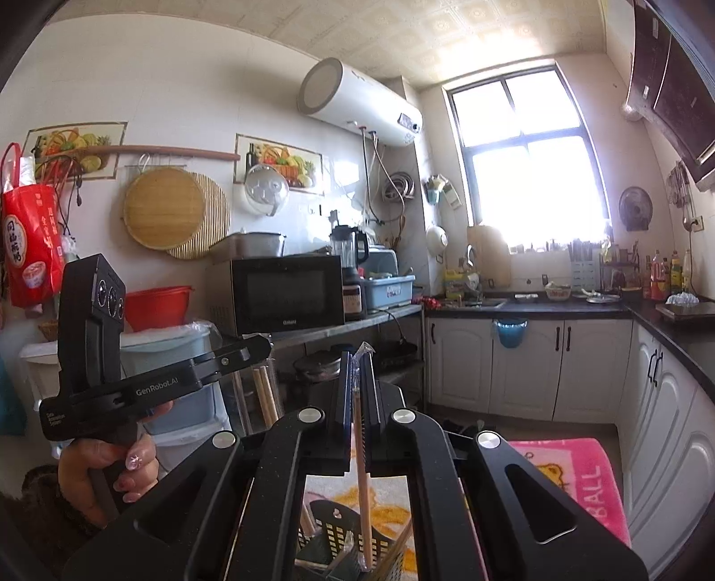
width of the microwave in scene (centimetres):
24.9
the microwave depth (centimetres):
90.7
